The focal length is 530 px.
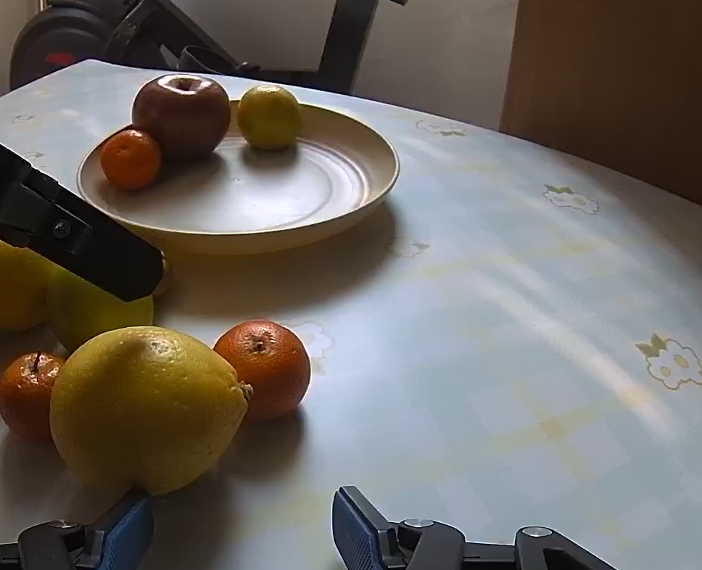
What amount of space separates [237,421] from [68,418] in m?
0.04

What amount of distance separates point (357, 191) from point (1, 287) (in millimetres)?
210

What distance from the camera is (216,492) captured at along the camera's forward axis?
0.17 m

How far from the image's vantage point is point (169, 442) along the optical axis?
121 mm

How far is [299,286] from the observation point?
26.5cm

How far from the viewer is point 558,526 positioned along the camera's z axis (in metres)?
0.17

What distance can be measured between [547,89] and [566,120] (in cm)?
3.4

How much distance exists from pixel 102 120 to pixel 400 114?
266 millimetres

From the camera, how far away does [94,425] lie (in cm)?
12.0

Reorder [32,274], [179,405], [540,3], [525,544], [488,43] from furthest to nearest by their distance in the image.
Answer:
[488,43] > [540,3] > [32,274] > [179,405] > [525,544]

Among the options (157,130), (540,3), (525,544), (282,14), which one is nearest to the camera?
(525,544)

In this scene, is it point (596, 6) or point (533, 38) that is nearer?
point (596, 6)

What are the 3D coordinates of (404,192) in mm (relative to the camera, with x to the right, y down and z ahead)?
(36, -61, 352)

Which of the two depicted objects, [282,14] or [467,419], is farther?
[282,14]

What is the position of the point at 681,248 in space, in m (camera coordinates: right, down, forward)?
(0.250, -0.037, 0.353)

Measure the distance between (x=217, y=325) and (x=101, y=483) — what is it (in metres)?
0.12

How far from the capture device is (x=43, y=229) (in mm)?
115

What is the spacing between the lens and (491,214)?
343 millimetres

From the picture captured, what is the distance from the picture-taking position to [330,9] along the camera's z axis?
105.7 centimetres

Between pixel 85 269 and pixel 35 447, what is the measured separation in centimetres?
9.2

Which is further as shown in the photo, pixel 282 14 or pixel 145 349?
pixel 282 14

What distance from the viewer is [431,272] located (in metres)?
0.28

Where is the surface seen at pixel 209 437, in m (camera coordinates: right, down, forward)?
(-0.035, 0.038, 0.130)
